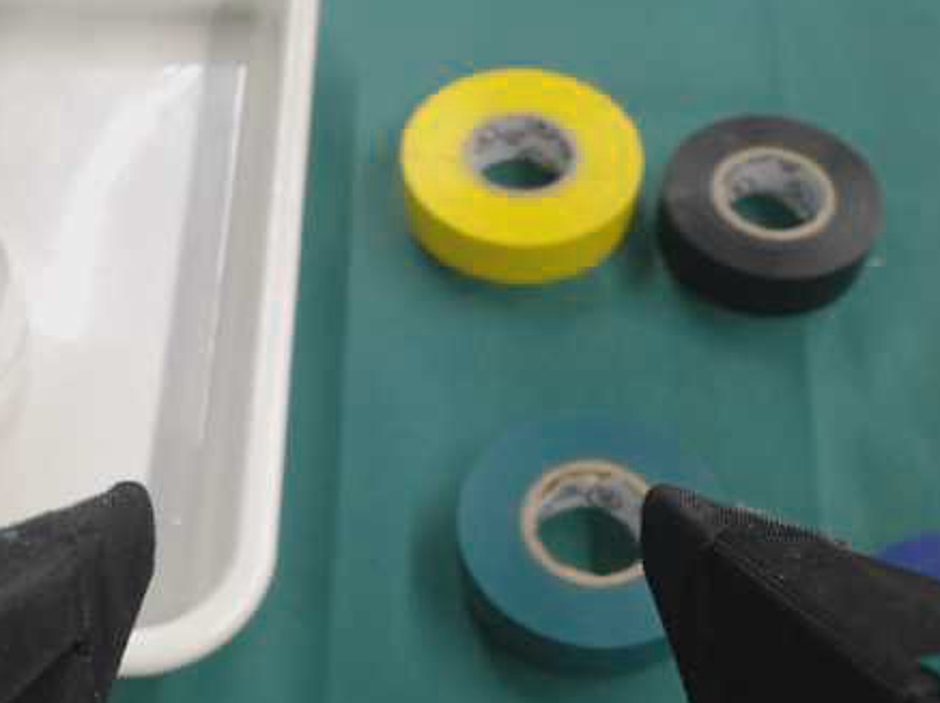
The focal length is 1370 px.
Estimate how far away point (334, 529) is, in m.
0.37
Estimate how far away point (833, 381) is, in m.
0.40
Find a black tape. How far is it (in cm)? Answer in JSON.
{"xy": [745, 267], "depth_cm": 39.8}
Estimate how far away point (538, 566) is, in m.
0.35
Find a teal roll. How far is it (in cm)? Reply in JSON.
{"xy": [568, 618], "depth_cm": 33.7}
